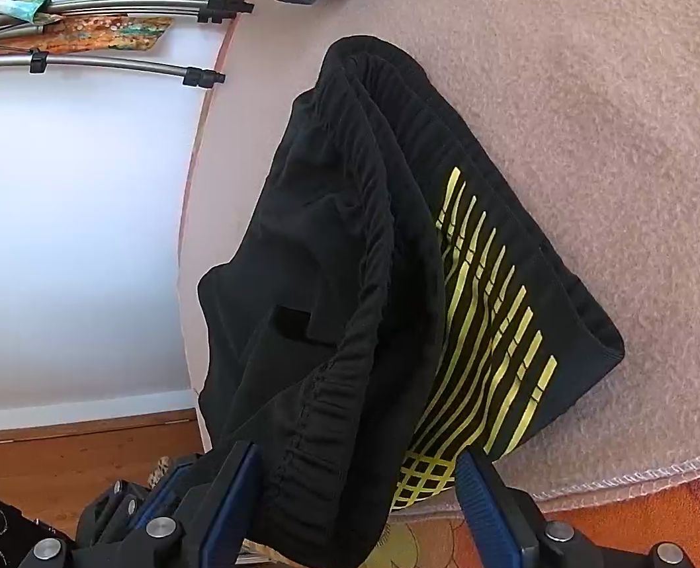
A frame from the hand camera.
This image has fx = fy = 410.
what's the real distance the point at (634, 78) to the fuzzy pink cloth @ (679, 162)
Measure in centimetres. No need to be exact. Reply in plain English. -> It's about 3cm.
What's the distance from my viewpoint to the fuzzy pink cloth @ (679, 162)? Measure in centimetres. No need to be exact. Reply in plain English. -> The camera is 7cm from the fuzzy pink cloth @ (679, 162).
What's the range from the camera to the point at (163, 352)? Measure in centimetres. No need to be exact. Reply in plain English. -> It's roughly 140cm from the lens.
Give me the range from the camera to the point at (551, 38). Measure in centimetres. No need to be exact. Reply in plain English. -> The depth is 10cm.
What's the camera's distance to the point at (121, 475)? Measure in centimetres. No need to be exact. Reply in plain English. -> Roughly 142cm from the viewpoint.
